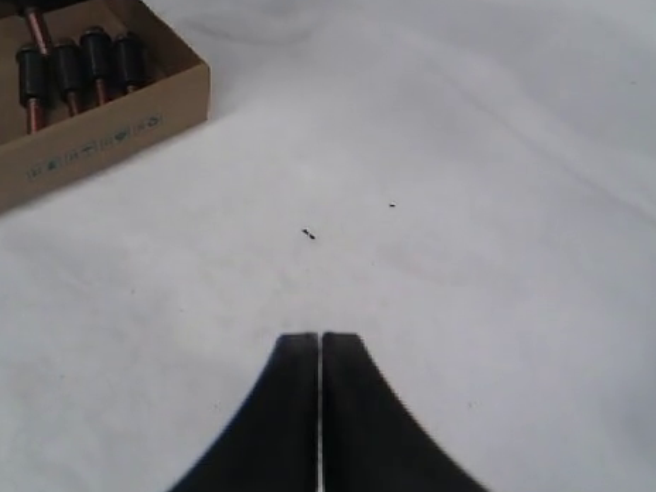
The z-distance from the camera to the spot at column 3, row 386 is 34.8 centimetres.
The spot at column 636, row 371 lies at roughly 41.6 centimetres from the camera.
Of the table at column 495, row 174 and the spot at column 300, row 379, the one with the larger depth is the table at column 495, row 174.
